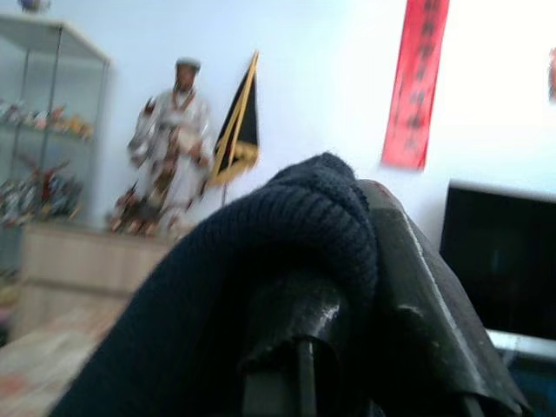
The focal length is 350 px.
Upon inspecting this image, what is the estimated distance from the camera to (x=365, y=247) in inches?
2.36

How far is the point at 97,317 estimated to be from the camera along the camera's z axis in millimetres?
853

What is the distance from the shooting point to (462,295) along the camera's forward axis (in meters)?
0.065

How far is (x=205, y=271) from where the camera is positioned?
62 millimetres
